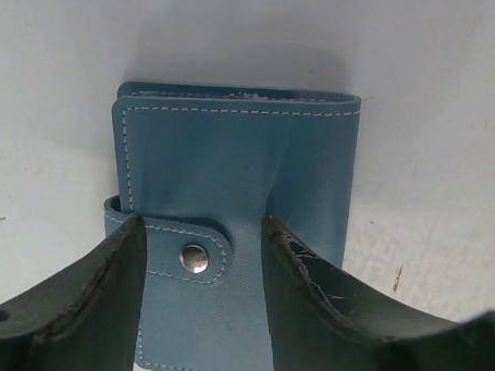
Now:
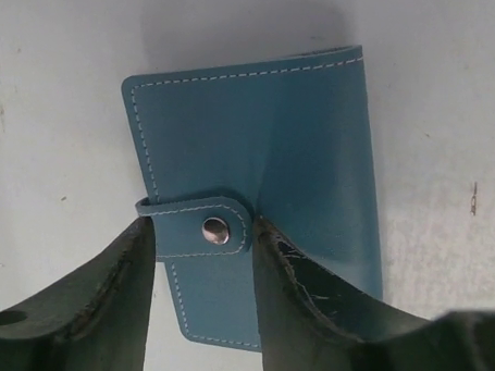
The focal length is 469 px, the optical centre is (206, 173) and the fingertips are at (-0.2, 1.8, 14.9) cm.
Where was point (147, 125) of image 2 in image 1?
[134, 148]
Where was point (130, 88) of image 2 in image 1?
[121, 109]
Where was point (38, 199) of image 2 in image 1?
out of view
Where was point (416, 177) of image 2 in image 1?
[355, 254]
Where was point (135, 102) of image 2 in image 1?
[125, 124]
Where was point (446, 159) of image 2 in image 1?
[382, 243]
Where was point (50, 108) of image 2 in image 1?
[9, 124]
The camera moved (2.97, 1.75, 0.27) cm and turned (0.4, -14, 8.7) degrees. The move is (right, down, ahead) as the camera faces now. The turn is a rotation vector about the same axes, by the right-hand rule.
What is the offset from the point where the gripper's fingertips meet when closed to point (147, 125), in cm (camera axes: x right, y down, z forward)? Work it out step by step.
Same point in image 1: (134, 148)
Lens distortion: small
Without the rotation = (134, 148) rotated by (-0.4, 14, -8.7) degrees = (246, 154)
Shift in x = 246 - 147 = 99 px
Pixels from centre = 246 - 206 = 40 px
Depth = (focal length × move right - pixels from centre × move ahead) / shift = (469 × 2.97 - 40 × 0.27) / 99 = (1392.93 - 10.8) / 99 = 1382.13 / 99 = 14.0 cm
Right of the camera = (x - centre x) × depth / focal length = (147 - 206) × 14.0 / 469 = -1.8 cm
Down from the camera = (y - centre y) × depth / focal length = (125 - 173) × 14.0 / 469 = -1.4 cm
From the fingertips = (right, down, depth) - fingertips = (-1.8, -1.4, 14.0) - (-0.2, 1.8, 14.9) = (-1.6, -3.2, -0.9) cm
Would the fingertips close on that exact spot? no
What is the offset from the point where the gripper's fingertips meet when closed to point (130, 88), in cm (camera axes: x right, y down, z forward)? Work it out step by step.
Same point in image 1: (121, 109)
Lens distortion: small
Without the rotation = (121, 109) rotated by (-0.4, 14, -8.7) degrees = (228, 118)
Shift in x = 228 - 130 = 98 px
Pixels from centre = 228 - 206 = 22 px
Depth = (focal length × move right - pixels from centre × move ahead) / shift = (469 × 2.97 - 22 × 0.27) / 98 = (1392.93 - 5.94) / 98 = 1386.99 / 98 = 14.2 cm
Right of the camera = (x - centre x) × depth / focal length = (130 - 206) × 14.2 / 469 = -2.3 cm
Down from the camera = (y - centre y) × depth / focal length = (88 - 173) × 14.2 / 469 = -2.6 cm
From the fingertips = (right, down, depth) - fingertips = (-2.3, -2.6, 14.2) - (-0.2, 1.8, 14.9) = (-2.1, -4.4, -0.7) cm
Would the fingertips close on that exact spot? no
